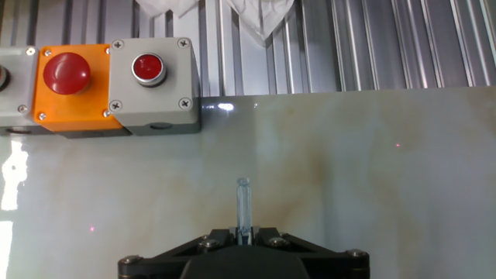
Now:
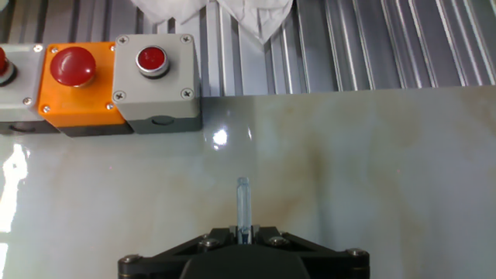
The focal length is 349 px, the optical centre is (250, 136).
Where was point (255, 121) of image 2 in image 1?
[255, 122]
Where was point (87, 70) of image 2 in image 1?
[82, 78]
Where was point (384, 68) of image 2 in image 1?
[390, 65]
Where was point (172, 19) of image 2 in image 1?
[169, 12]
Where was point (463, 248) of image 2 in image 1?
[459, 251]
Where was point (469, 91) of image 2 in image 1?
[474, 91]
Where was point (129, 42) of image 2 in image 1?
[124, 47]
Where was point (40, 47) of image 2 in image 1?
[33, 50]
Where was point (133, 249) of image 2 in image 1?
[133, 251]
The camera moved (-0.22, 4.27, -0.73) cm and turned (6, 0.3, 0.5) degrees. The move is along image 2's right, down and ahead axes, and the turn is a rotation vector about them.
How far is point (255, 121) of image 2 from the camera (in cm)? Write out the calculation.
In image 1: (255, 122)
Lens distortion: small
With the camera's turn undone = (255, 122) rotated by (-6, -0.3, -0.5) degrees = (253, 159)
Parallax in y = 159 - 121 = 38 px
Pixels from centre = 159 - 136 = 23 px
Depth = (focal length * move down - pixels from centre * move ahead) / parallax = (349 * 4.27 - 23 * (-0.73)) / 38 = (1490.23 - (-16.79)) / 38 = 1507.02 / 38 = 39.7 cm
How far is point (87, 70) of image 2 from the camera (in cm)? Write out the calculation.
In image 1: (82, 78)
Lens distortion: small
With the camera's turn undone = (82, 78) rotated by (-6, -0.3, -0.5) degrees = (81, 116)
Parallax in y = 116 - 70 = 46 px
Pixels from centre = 116 - 136 = -20 px
Depth = (focal length * move down - pixels from centre * move ahead) / parallax = (349 * 4.27 - (-20) * (-0.73)) / 46 = (1490.23 - 14.6) / 46 = 1475.63 / 46 = 32.1 cm
